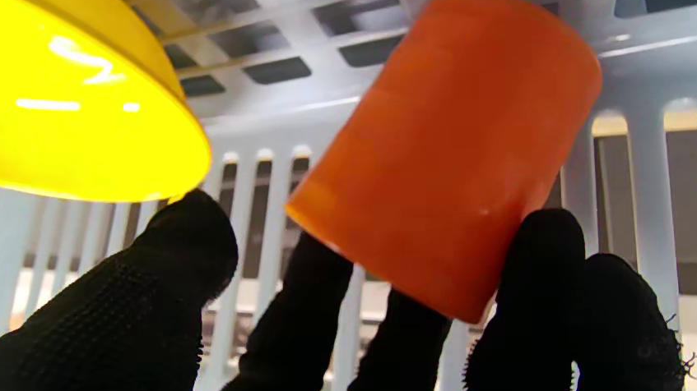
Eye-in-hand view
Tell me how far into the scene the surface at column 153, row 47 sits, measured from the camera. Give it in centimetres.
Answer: 13.4 centimetres
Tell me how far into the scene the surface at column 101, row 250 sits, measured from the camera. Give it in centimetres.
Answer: 24.2 centimetres
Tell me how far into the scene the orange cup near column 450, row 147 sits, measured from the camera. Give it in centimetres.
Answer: 10.8 centimetres
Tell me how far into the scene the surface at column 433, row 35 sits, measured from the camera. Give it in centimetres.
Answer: 12.6 centimetres
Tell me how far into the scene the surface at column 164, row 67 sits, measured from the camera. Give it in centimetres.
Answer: 13.2 centimetres
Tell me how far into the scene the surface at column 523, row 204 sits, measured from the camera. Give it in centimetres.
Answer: 11.1 centimetres
